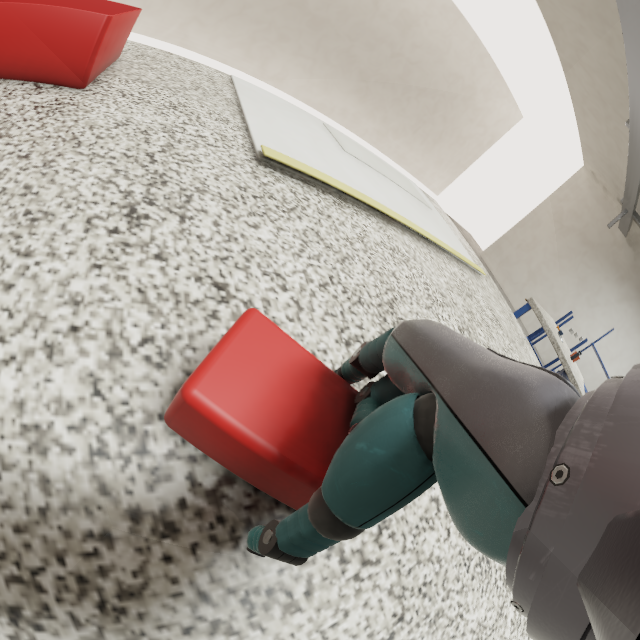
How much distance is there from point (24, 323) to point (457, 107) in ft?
30.407

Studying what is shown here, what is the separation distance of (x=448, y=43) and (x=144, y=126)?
8.146 metres

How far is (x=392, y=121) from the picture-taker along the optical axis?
643.5 centimetres

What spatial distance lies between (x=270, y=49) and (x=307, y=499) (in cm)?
672.6

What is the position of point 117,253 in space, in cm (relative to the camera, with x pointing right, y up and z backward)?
(-14.0, 4.6, -17.8)

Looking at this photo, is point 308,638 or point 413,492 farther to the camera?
point 308,638

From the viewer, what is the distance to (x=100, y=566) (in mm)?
80

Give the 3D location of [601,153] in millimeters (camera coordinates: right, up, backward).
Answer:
(6115, 3617, -3930)

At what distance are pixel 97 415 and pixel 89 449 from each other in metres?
0.019

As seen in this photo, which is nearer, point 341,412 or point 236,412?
point 236,412

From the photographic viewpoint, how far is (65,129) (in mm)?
192

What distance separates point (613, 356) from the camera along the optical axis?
15.760ft

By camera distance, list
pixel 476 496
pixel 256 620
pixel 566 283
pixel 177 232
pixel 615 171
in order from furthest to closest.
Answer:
pixel 566 283
pixel 615 171
pixel 177 232
pixel 256 620
pixel 476 496

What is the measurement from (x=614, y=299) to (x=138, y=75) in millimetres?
8563

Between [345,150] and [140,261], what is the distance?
0.668 m

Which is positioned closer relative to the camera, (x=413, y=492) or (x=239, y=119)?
(x=413, y=492)

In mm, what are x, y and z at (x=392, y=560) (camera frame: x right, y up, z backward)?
(53, -175, -171)

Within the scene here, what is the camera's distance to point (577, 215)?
5.577 meters

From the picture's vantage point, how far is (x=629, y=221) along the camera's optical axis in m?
3.787

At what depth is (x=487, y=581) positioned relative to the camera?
20.4cm

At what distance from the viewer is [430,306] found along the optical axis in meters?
0.466

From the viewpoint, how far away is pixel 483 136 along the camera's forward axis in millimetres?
7327

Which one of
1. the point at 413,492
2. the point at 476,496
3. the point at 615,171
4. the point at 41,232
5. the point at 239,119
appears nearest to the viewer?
the point at 476,496
